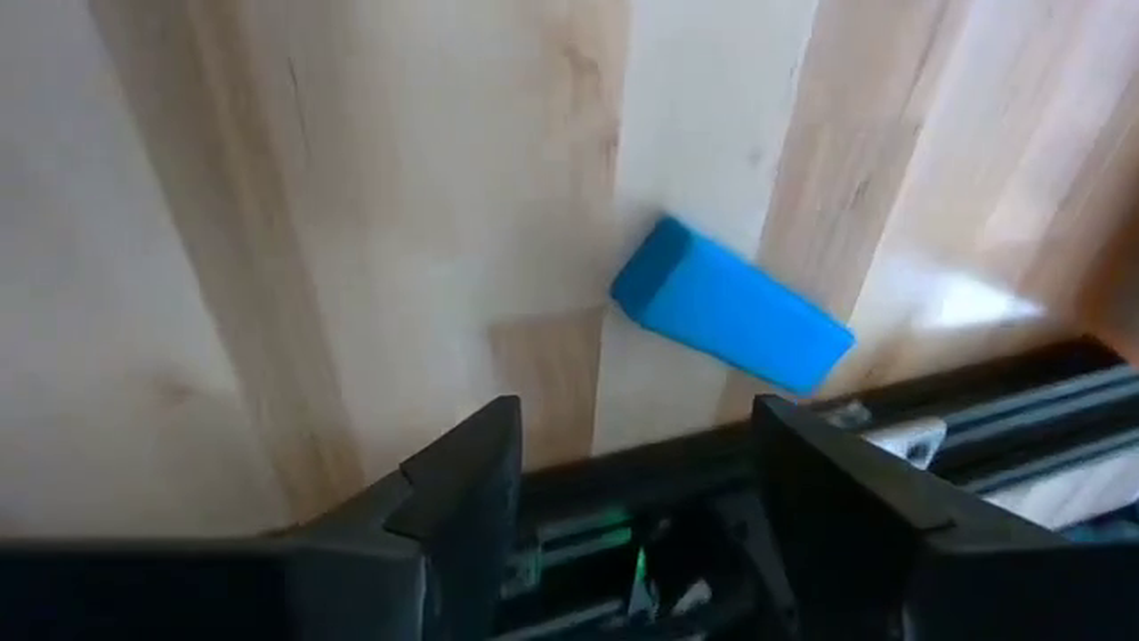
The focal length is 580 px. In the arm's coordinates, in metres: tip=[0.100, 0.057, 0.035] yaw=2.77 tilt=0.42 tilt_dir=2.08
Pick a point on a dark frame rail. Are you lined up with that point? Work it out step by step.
Dark frame rail: pixel (997, 401)
Spot straight below the gripper: (564, 305)
Offset right in the picture: about 0.163 m
Offset up in the picture: about -0.068 m
Picture right, in the arm's axes = (cos(yaw), sin(yaw)) = (cos(2.77), sin(2.77)) = (-0.932, 0.363)
Picture up, in the arm's axes = (-sin(yaw), cos(yaw)) = (-0.363, -0.932)
Move = offset right * picture right + offset up * picture up = 0.163 * (-0.932, 0.363) + (-0.068) * (-0.363, -0.932) = (-0.127, 0.123) m
New position = tip + move = (0.100, 0.057) + (-0.127, 0.123) = (-0.027, 0.180) m
Distance to move = sqrt((-0.127)^2 + 0.123^2) = 0.177 m
Lined up (within 0.02 m)? 0.177 >= 0.02, so no
